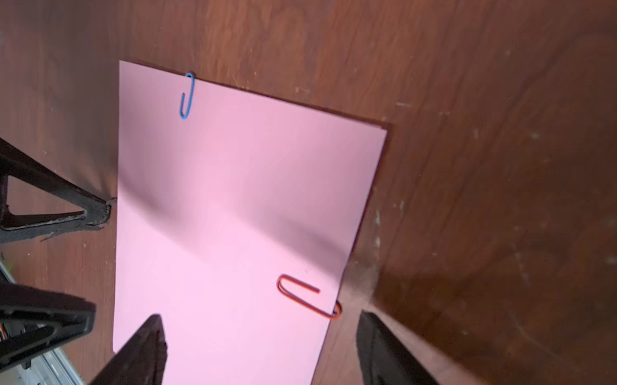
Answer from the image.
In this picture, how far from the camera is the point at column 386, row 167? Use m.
Around 0.099 m
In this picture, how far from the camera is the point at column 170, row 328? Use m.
Around 0.168 m
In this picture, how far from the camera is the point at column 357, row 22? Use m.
Around 0.092 m
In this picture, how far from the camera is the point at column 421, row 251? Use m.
Around 0.100 m
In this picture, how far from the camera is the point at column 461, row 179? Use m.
Around 0.091 m
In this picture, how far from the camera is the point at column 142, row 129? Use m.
Around 0.144 m
